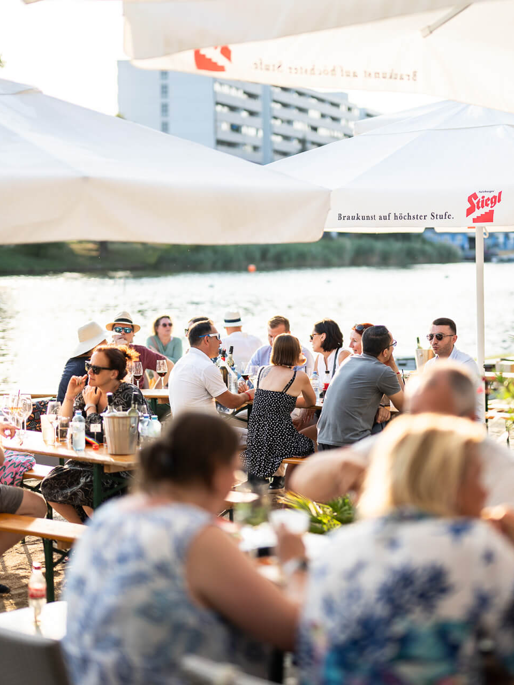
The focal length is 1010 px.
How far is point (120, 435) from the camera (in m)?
5.64
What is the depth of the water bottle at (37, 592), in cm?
317.6
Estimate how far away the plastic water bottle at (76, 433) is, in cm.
584.8
